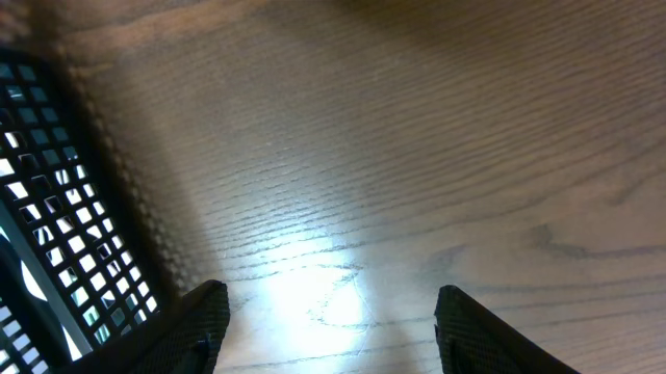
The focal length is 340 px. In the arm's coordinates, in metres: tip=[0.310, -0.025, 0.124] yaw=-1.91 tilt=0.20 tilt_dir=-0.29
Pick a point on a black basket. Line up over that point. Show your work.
Black basket: pixel (68, 219)
Where the gripper would land: (333, 190)
Error right in the image ≈ -0.146 m
Error up in the image ≈ -0.005 m
Image right, in the arm's axes = (cos(yaw), sin(yaw)) = (cos(-1.91), sin(-1.91)) = (-0.333, -0.943)
Image up, in the arm's axes = (-sin(yaw), cos(yaw)) = (0.943, -0.333)
Move = error right × image right + error up × image up = -0.146 × (-0.333, -0.943) + (-0.005) × (0.943, -0.333) = (0.044, 0.139) m
Goal = tip + move = (0.310, -0.025) + (0.044, 0.139) = (0.354, 0.114) m
Length of the move = √(0.044² + 0.139²) = 0.146 m
Lined up before the move (within 0.02 m)? 0.146 ≥ 0.02, so no
